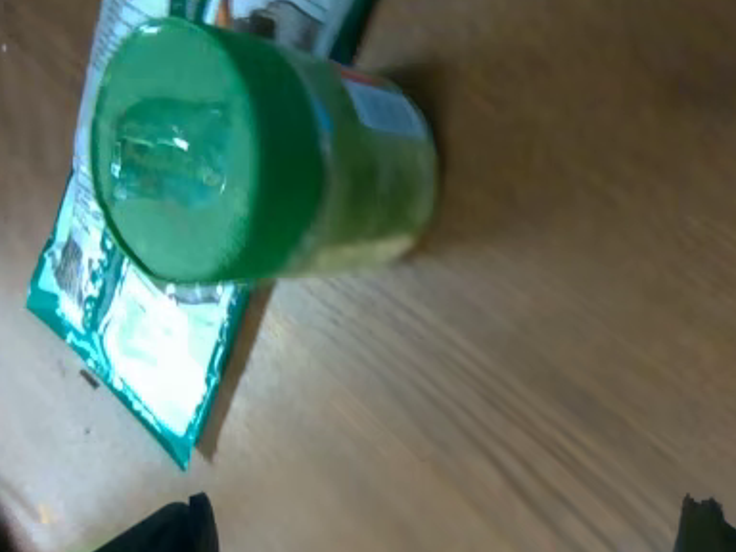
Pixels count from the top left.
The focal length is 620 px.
**Question:** If pixel size alone were used to judge real size, would that method overestimate or underestimate the green cap near x=209, y=173 relative to the package?
**Answer:** Overestimate.

**Question:** Would the camera flash's light be stronger by the time it reached the package than at the green cap near x=209, y=173?
**Answer:** No.

**Question:** If the photo were flipped vertically, which side would the package be on, left or right?
**Answer:** Left.

**Question:** If the gripper is at the image centre, which way, right or left, must it move in the image to reach the package?
**Answer:** Left.

**Question:** If air were blown at the green cap near x=209, y=173 from the outside inward toward the photo's middle, which way would the green cap near x=209, y=173 be pushed, right or left?
**Answer:** Right.

